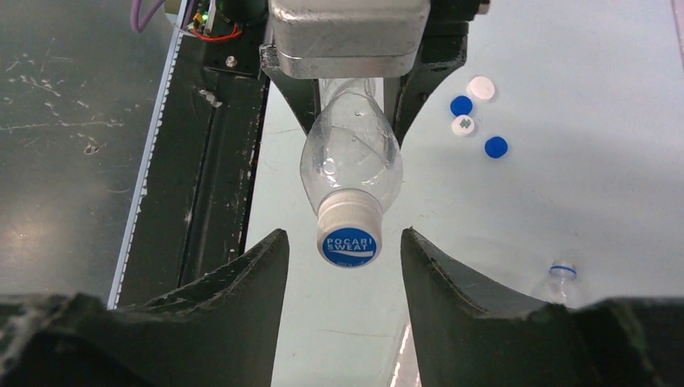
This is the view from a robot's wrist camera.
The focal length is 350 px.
To reach where the blue cap at pixel (x=461, y=104) sits, must the bottle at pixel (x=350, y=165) move closer to the camera or farther from the camera?
[A] farther
[B] closer
Answer: A
Would a person carrying the bottle over to the blue cap at pixel (x=461, y=104) have to move it toward the right or the left side of the photo?
[A] left
[B] right
Answer: B
Which way, up or down in the image, would the bottle have to slide to end up at the blue cap at pixel (x=461, y=104)?
[A] up
[B] down
Answer: A
